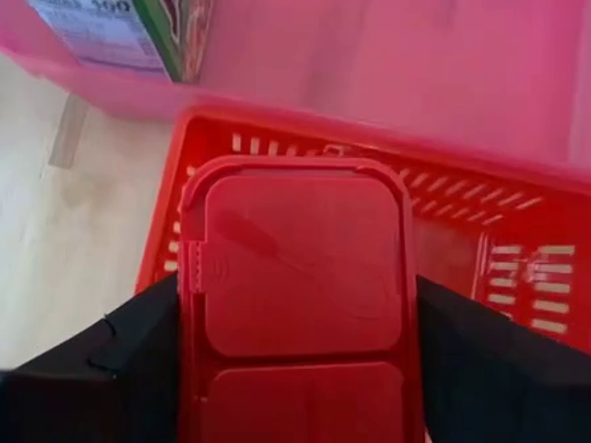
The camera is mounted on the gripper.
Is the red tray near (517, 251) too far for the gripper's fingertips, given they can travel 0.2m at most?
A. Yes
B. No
B.
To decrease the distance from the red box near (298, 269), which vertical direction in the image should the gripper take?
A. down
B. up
B.
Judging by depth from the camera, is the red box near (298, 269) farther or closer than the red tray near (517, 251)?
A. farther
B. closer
B.
